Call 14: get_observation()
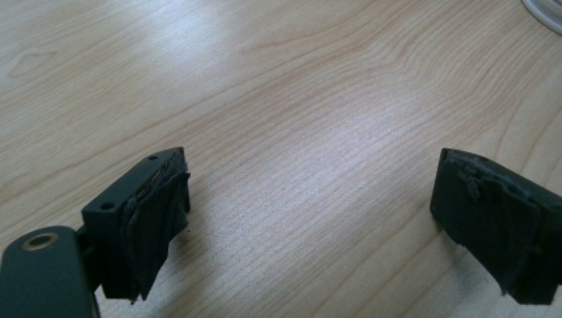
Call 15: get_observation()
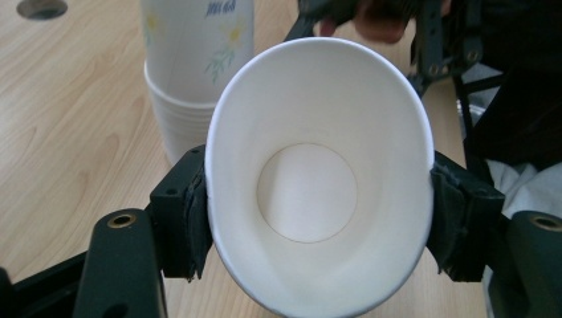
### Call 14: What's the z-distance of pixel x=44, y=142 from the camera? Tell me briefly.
It's 11.1cm away.

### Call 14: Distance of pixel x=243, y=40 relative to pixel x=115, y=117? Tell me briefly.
About 6.5cm apart.

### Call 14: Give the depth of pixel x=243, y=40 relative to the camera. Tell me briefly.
The camera is 13.5cm from pixel x=243, y=40.

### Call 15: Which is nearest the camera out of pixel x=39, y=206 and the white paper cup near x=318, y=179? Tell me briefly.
The nearer one is the white paper cup near x=318, y=179.

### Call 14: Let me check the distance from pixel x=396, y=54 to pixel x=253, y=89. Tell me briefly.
Just about 6.7cm.

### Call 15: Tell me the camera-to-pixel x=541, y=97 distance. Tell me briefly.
It's about 36.6cm away.

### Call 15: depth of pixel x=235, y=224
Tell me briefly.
Close to 9.5cm.

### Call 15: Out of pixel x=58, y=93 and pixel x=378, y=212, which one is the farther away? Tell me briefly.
It's pixel x=58, y=93.

